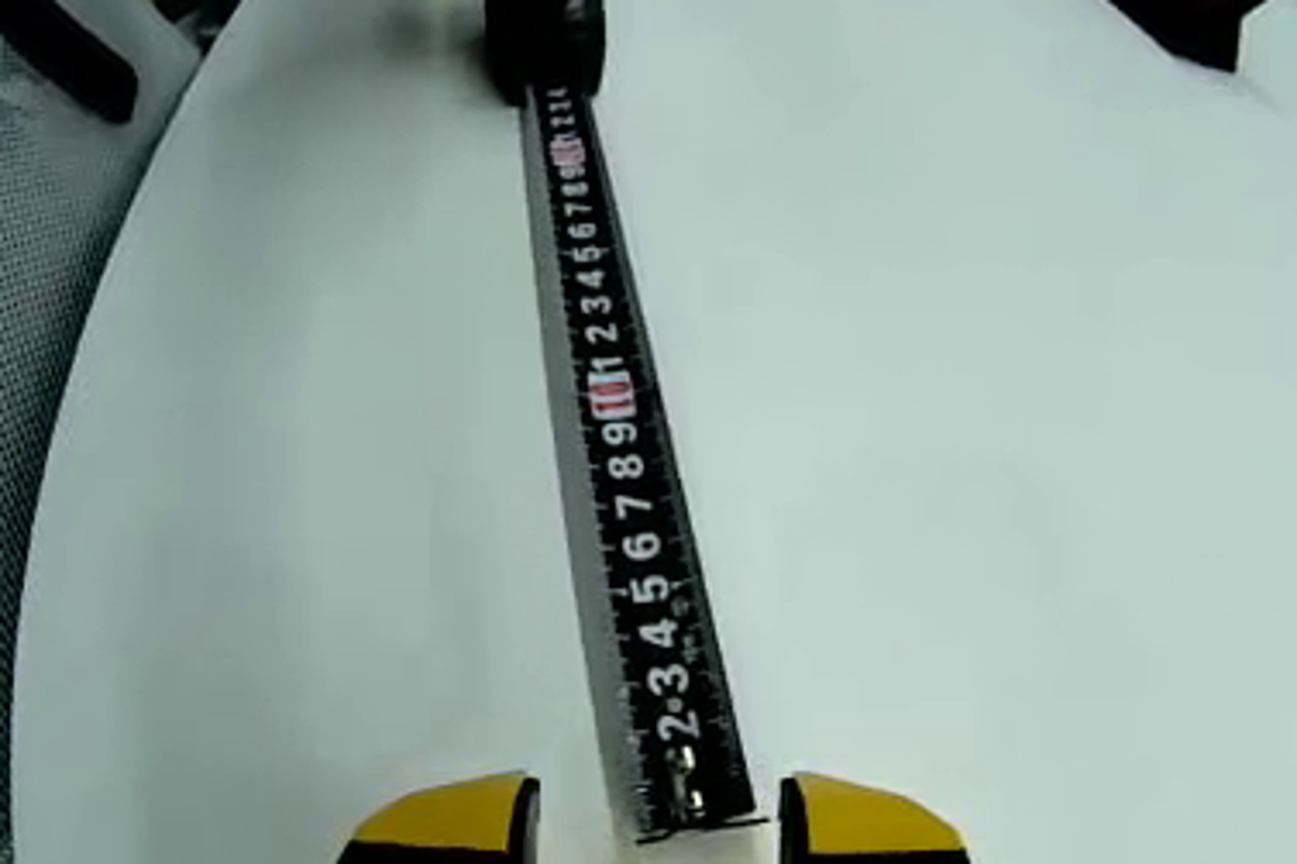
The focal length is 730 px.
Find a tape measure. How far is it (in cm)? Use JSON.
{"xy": [638, 583], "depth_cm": 15.9}
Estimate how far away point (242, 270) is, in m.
0.220
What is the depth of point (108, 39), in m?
0.251
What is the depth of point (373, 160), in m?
0.250
